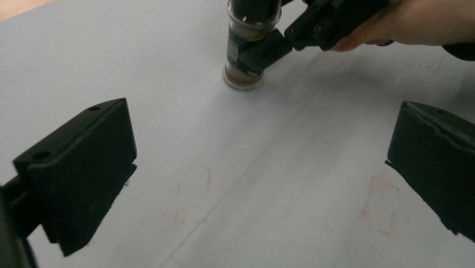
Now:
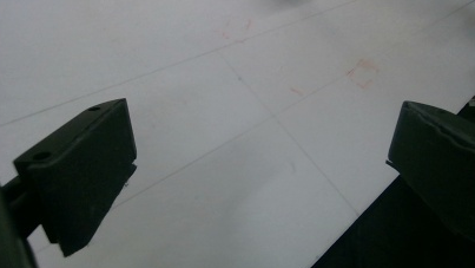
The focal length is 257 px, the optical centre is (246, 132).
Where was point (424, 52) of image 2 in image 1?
hidden
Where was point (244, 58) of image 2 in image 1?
[215, 254]
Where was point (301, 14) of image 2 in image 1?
[276, 125]
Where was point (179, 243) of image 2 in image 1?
out of view
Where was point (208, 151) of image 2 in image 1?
out of view
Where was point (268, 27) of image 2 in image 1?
[237, 172]
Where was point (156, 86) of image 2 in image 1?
out of view
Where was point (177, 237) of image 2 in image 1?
out of view
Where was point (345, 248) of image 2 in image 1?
out of view
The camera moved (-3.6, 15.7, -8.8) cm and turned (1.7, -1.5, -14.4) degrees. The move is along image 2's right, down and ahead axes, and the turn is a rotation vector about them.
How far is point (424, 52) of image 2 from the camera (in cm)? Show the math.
Same point in image 1: hidden, so can't triangulate
Depth: about 34.5 cm
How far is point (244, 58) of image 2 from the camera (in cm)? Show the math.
Same point in image 1: (215, 254)
Lens distortion: small
With the camera's turn undone = (215, 254) rotated by (-1.7, 1.5, 14.4) degrees = (191, 252)
Disparity in y = 252 - 58 = 194 px
Pixels from centre = 252 - 132 = 120 px
Depth = (focal length * move down - pixels from centre * move ahead) / disparity = (257 * 15.7 - 120 * (-8.8)) / 194 = (4034.9 - (-1056)) / 194 = 5090.9 / 194 = 26.2 cm
